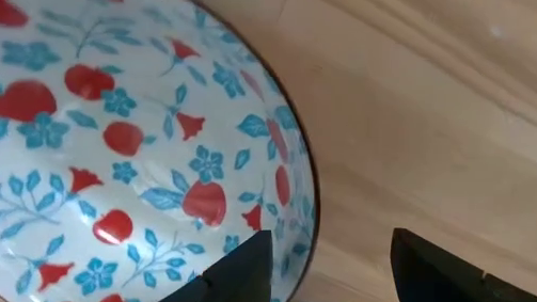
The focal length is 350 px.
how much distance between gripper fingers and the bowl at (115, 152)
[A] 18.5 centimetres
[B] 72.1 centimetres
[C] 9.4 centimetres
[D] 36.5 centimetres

[C] 9.4 centimetres

